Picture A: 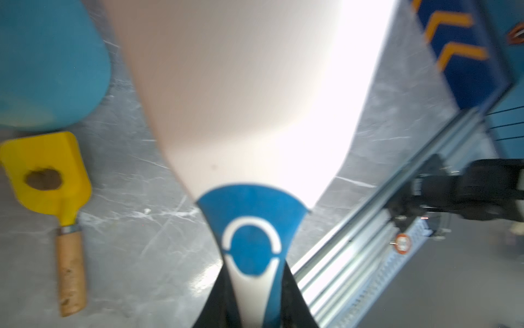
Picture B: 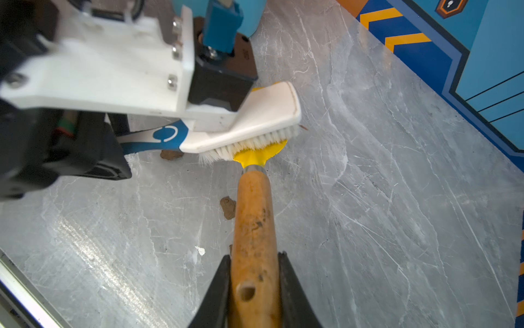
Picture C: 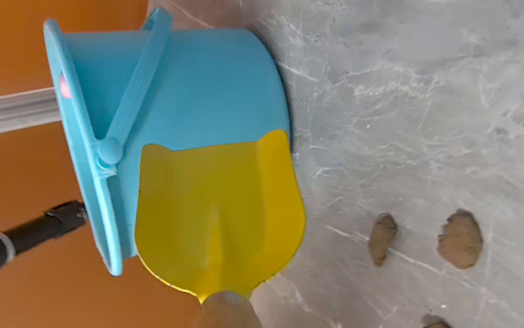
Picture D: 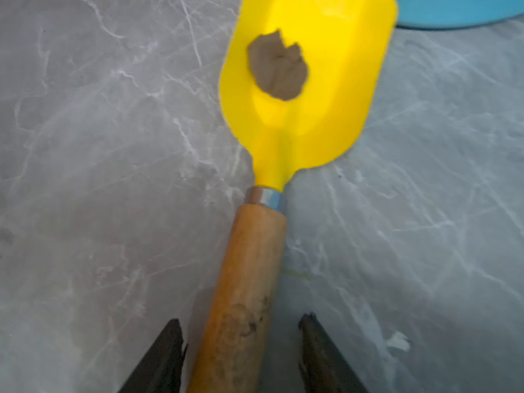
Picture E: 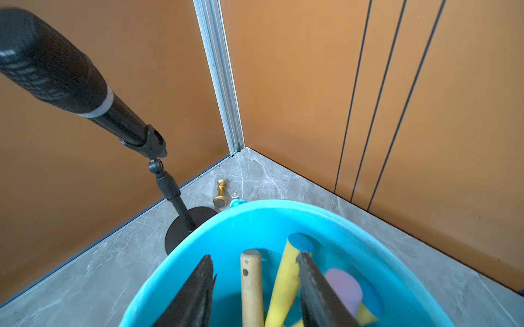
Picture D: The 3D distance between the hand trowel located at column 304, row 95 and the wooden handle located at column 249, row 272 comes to 80 mm.
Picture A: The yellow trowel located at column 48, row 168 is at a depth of 210 mm.
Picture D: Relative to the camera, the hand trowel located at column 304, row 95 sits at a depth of 121 mm.
